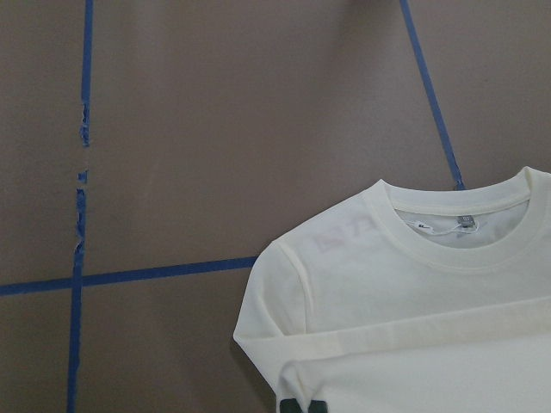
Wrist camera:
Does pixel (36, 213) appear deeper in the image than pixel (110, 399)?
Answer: yep
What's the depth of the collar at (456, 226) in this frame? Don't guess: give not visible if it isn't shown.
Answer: approx. 411 millimeters
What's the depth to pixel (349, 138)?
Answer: approx. 446 millimeters
